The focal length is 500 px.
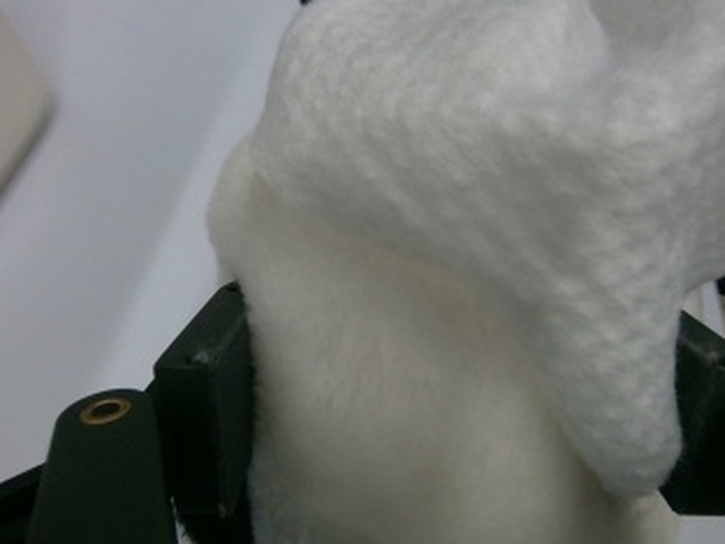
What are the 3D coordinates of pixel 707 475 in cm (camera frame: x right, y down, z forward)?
(5.1, 3.0, 7.2)

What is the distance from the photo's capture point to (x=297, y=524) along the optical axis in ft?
0.300

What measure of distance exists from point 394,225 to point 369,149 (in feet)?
0.041

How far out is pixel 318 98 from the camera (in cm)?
8.0

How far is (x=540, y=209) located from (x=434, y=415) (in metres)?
0.038

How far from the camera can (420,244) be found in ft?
0.261

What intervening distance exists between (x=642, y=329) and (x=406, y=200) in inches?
1.52

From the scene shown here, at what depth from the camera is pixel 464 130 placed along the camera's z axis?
69 millimetres

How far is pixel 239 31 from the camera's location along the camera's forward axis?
301 millimetres

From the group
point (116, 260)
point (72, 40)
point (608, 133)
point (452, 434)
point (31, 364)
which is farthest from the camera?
point (72, 40)

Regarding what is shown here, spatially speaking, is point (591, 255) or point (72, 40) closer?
point (591, 255)

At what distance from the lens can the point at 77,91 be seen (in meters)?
0.282

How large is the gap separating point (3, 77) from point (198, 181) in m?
0.095

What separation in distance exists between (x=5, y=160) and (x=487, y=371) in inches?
10.12

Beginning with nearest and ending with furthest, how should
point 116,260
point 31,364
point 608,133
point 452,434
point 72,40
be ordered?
point 608,133
point 452,434
point 31,364
point 116,260
point 72,40

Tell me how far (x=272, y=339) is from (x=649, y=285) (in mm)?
61

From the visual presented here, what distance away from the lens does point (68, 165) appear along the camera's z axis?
0.256 metres

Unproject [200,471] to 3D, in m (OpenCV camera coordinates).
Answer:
(-0.024, 0.029, 0.075)

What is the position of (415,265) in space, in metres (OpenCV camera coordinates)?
(0.009, -0.001, 0.083)

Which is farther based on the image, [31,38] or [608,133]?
[31,38]

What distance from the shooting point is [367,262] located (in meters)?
0.086

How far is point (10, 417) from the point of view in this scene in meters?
0.195
